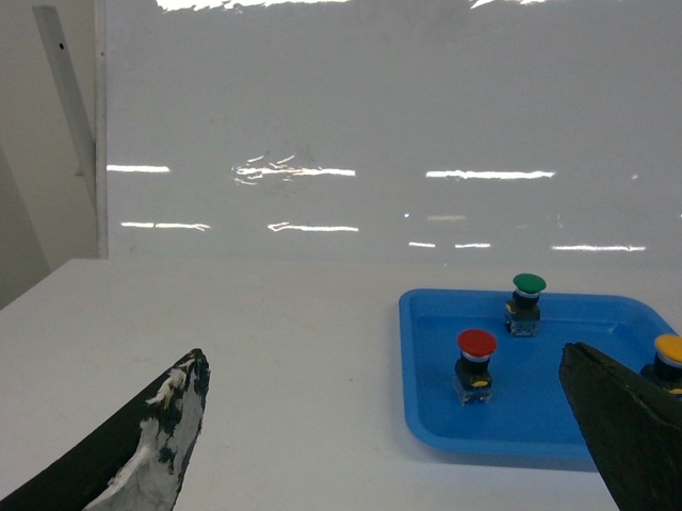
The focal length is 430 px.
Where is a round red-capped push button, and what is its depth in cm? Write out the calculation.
Location: (476, 343)
Endpoints: (458, 343), (496, 343)
Apparent size = 496 - 458 = 38 px
True size ~ 3.7 cm
Depth = focal length * true size / apparent size = 430 * 3.7 / 38 = 41.9 cm
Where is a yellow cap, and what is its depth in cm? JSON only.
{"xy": [666, 346], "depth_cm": 41.9}
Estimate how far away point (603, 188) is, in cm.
70.8
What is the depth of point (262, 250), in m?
0.754
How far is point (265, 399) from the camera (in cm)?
47.2
